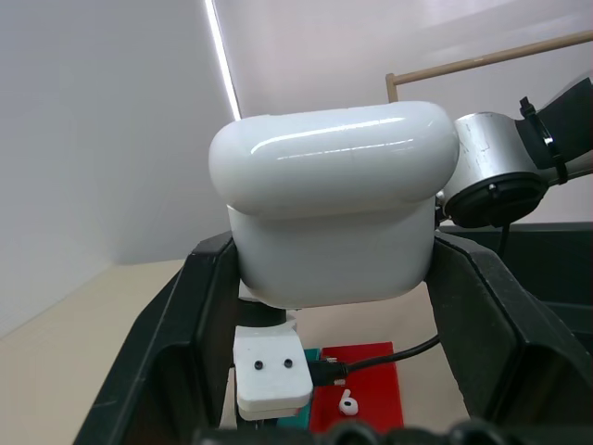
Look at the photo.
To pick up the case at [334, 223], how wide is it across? It measures about 4.6 cm.
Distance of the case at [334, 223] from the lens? I'd say 8.4 cm.
